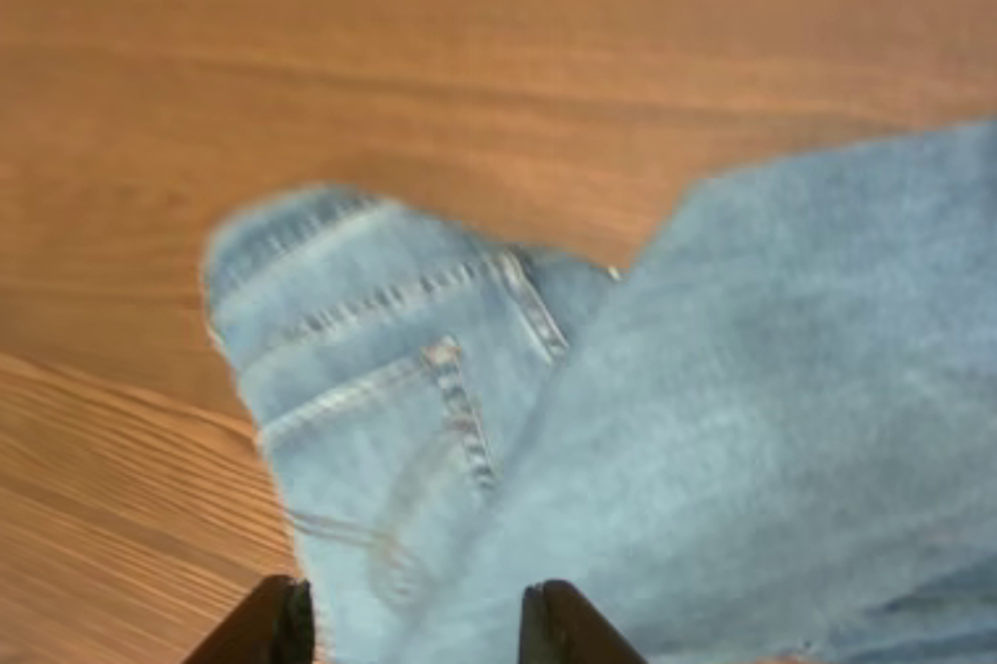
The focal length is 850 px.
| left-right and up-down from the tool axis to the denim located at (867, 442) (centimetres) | right: 18.6; down: 12.3 |
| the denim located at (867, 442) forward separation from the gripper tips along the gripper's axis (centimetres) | 22.5 |
